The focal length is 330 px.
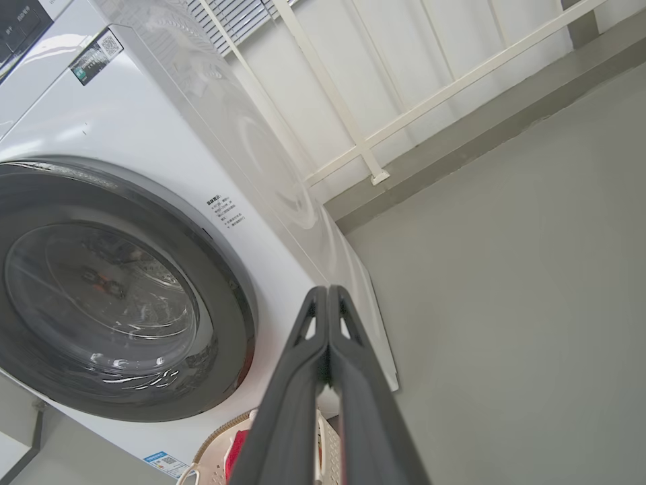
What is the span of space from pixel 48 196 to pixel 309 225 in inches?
15.91

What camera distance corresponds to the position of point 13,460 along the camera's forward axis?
1.443 m

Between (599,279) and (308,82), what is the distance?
112.0cm

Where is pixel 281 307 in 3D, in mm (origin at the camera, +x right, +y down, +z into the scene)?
(-66, 101, 508)

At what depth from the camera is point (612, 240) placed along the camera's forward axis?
0.624 meters

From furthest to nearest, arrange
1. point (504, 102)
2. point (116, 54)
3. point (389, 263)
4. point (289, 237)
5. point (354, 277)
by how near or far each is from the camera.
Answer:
1. point (504, 102)
2. point (389, 263)
3. point (354, 277)
4. point (289, 237)
5. point (116, 54)

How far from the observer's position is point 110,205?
0.397 metres

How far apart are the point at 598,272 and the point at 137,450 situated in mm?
994

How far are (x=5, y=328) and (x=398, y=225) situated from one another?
40.91 inches

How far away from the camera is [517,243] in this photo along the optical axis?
768 millimetres

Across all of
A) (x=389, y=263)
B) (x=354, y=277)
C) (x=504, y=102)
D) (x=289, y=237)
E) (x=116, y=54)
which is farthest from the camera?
(x=504, y=102)

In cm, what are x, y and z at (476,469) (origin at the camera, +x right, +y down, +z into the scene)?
(21.7, 32.1, 44.4)

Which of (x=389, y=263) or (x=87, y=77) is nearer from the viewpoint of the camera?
(x=87, y=77)

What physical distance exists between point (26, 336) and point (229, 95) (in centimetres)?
54.3

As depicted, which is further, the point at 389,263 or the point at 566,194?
the point at 389,263

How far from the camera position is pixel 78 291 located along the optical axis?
55.3cm

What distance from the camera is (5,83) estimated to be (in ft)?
1.217

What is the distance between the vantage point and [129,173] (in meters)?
0.419

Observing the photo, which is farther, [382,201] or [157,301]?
[382,201]

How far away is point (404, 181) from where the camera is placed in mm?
1260

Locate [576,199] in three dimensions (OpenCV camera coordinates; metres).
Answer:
(0.579, -0.098, 0.769)

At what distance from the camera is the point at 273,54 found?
1.258 m

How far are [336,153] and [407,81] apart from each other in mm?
372
